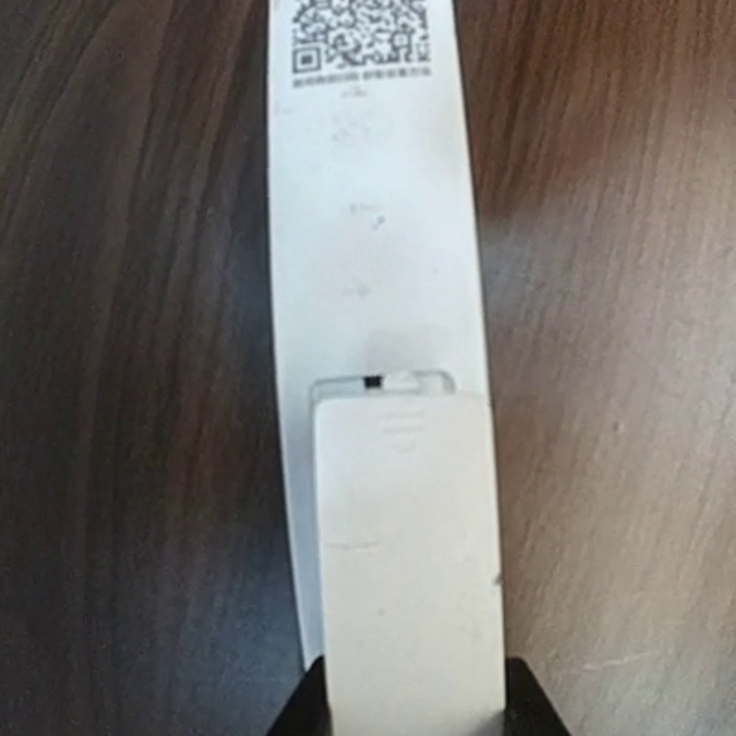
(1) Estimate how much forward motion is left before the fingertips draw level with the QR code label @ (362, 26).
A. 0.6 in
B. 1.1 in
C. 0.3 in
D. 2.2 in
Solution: D
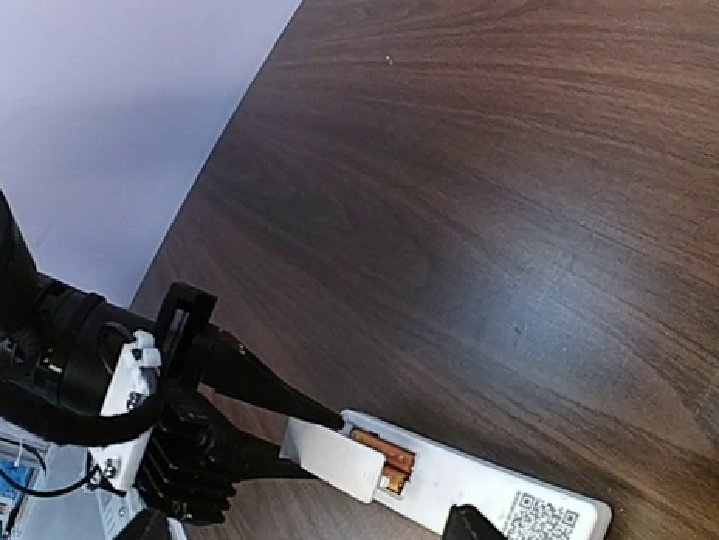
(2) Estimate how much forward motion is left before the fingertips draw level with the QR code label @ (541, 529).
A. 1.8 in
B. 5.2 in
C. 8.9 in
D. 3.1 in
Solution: A
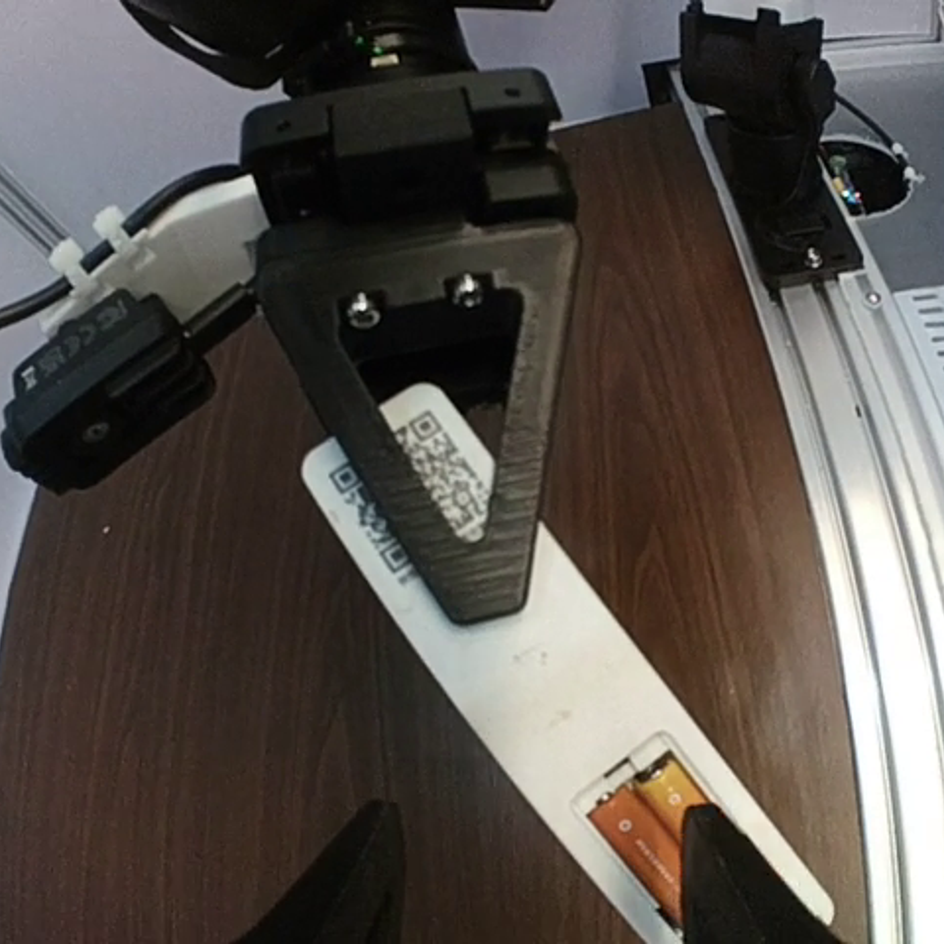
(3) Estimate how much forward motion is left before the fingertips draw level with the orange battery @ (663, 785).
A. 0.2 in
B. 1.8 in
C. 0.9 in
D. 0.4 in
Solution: C
